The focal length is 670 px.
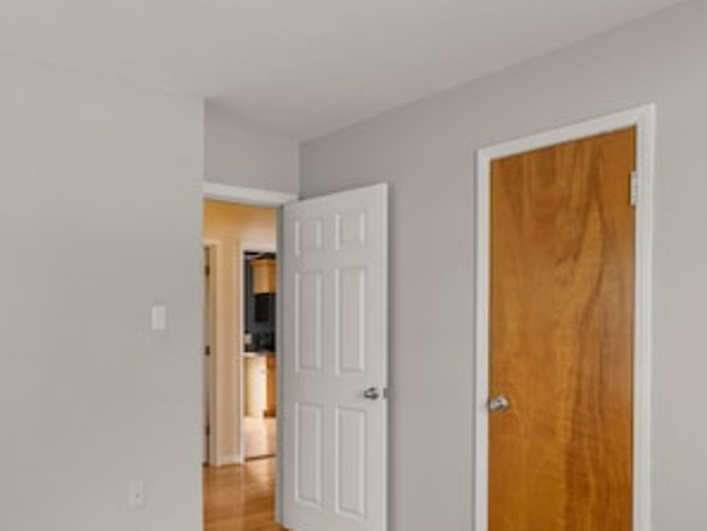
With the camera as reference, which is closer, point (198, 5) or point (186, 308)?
point (198, 5)

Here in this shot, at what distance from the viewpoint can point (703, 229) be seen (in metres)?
2.81

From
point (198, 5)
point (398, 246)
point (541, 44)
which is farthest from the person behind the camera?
point (398, 246)

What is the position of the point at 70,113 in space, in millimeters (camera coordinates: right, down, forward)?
(-1291, -696, 2942)

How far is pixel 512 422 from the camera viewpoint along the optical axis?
3.28 m

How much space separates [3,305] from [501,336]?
2275mm

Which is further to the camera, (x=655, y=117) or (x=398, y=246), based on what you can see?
(x=398, y=246)

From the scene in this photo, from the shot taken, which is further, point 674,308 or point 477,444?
point 477,444

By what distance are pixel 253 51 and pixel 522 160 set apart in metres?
1.31

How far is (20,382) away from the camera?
2648mm

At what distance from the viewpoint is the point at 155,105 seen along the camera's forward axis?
10.7ft

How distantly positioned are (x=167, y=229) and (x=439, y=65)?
147 cm

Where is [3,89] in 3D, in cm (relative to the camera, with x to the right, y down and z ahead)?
(-150, -76, 272)

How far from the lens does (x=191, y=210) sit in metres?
3.38

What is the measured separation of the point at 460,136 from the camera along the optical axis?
3.60 meters

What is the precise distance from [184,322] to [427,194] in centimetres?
143

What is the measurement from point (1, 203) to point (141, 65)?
2.91 ft

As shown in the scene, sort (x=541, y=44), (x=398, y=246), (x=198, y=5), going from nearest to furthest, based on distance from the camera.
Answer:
(x=198, y=5) → (x=541, y=44) → (x=398, y=246)

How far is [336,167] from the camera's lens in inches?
165

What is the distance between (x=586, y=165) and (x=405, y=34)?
3.06ft

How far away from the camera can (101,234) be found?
299cm

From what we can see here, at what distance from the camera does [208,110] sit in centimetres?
370

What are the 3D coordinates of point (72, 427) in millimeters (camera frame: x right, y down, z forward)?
(-1270, 728, 2802)
